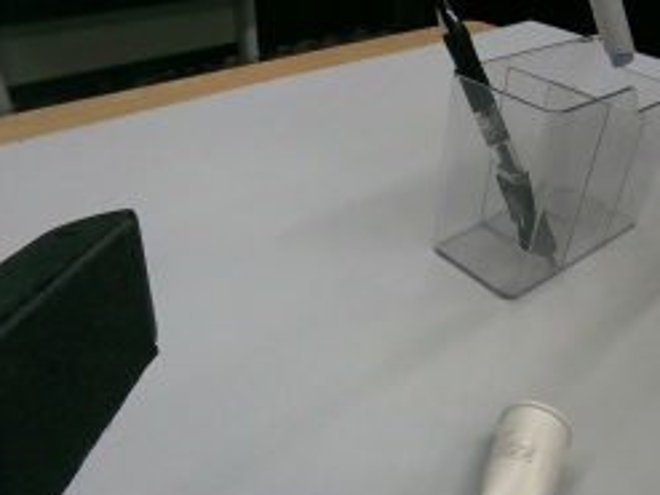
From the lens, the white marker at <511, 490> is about 180 mm away.
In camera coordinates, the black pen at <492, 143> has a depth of 258 mm.
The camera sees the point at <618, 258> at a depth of 318 mm.
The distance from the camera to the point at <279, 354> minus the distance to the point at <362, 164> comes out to -146 mm.
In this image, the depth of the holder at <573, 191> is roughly 269 mm.
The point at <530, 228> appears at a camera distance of 264 mm.
